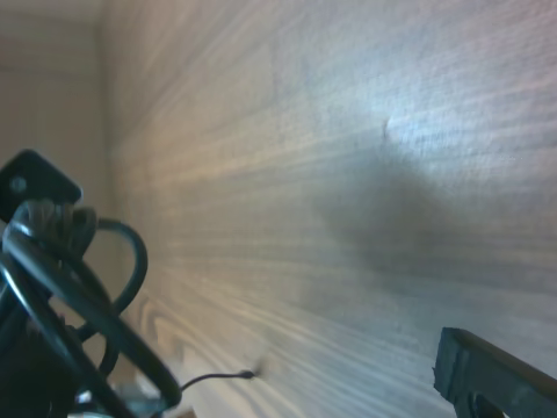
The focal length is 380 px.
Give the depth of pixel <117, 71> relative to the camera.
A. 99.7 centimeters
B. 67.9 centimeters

B. 67.9 centimeters

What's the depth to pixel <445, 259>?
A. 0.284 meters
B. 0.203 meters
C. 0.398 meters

B. 0.203 meters

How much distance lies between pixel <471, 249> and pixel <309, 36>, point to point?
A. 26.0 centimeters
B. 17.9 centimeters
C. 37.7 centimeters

B. 17.9 centimeters

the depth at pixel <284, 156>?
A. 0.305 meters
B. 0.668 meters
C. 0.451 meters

A. 0.305 meters

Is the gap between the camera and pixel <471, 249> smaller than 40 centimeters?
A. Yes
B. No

A. Yes

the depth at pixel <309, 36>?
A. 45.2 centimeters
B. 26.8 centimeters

B. 26.8 centimeters

